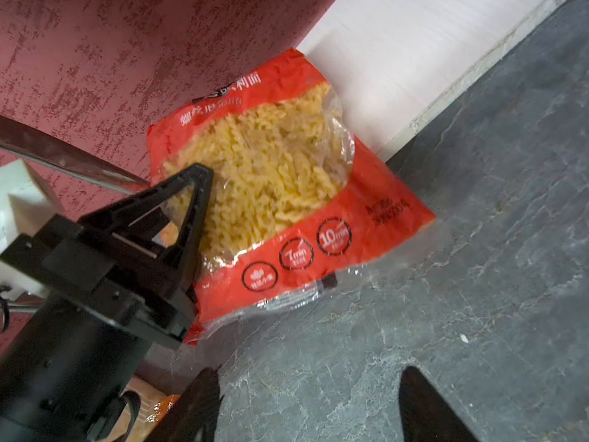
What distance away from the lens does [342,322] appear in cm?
28.7

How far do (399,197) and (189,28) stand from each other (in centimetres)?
41.6

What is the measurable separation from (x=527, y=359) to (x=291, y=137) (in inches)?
8.27

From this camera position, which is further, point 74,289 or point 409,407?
point 74,289

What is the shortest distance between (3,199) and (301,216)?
0.169 m

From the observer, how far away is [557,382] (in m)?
0.180

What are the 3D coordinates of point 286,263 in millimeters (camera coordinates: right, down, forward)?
(-5, 24, 184)

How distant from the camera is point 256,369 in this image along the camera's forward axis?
0.337 m

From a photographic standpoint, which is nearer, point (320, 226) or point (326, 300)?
point (320, 226)

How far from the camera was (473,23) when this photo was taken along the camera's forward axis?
21.4cm

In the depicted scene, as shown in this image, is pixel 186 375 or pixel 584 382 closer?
pixel 584 382

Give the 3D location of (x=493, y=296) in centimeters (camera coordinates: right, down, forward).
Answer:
(14.4, 5.1, 21.4)

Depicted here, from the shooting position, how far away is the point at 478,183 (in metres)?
0.241

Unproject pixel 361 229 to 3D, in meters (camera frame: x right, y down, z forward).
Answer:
(0.041, 0.005, 0.184)

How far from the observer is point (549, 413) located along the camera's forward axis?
17.9cm

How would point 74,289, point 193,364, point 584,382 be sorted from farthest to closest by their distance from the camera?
point 193,364, point 584,382, point 74,289

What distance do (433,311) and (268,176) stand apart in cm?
16.4

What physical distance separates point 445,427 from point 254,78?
25.1 centimetres

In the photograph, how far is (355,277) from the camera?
0.954ft

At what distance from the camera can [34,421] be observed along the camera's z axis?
128 mm

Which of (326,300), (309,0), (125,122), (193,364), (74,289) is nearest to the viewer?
(74,289)

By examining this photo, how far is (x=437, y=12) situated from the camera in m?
0.238

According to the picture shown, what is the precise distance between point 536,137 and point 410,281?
14.2 cm
